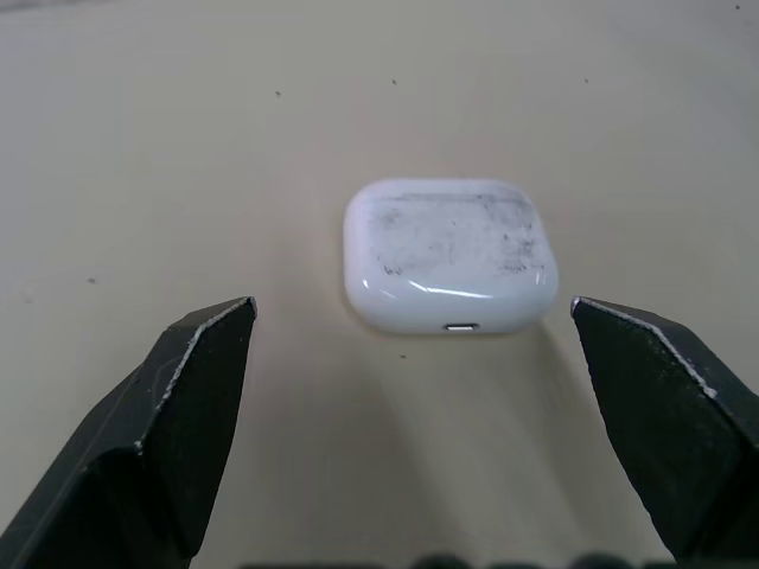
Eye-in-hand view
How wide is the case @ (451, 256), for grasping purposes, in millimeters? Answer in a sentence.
For the case @ (451, 256), the width is 50 millimeters.
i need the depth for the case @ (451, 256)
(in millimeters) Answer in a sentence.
The case @ (451, 256) appears at a camera distance of 110 millimeters.
